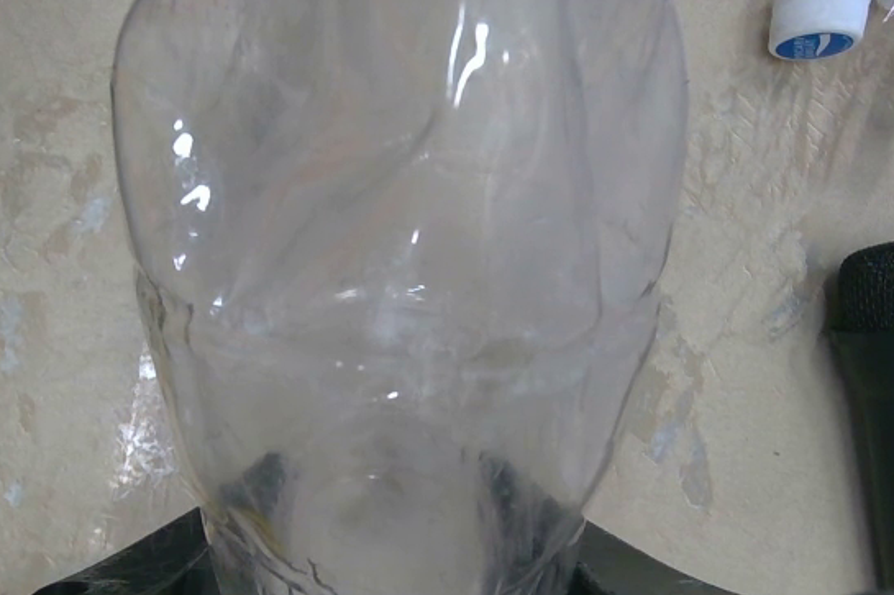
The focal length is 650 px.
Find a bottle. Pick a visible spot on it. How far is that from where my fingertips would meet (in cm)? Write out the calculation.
Where the fingertips would meet: at (385, 471), depth ≈ 14.9 cm
Bottle: at (402, 195), depth ≈ 24.7 cm
Forward = object depth - fingertip depth = 24.7 - 14.9 = 9.8 cm
Right of the fingertips ≈ 0.6 cm
Down from the fingertips ≈ -9.4 cm
Distance = sqrt(forward^2 + right^2 + down^2) = sqrt(9.8^2 + 0.6^2 + (-9.4)^2) = 13.6 cm
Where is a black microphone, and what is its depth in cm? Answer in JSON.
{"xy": [868, 327], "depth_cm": 23.2}
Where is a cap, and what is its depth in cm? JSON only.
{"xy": [817, 23], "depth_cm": 22.5}
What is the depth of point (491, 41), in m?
0.243
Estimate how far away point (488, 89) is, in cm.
24.6
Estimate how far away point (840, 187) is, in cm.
26.1
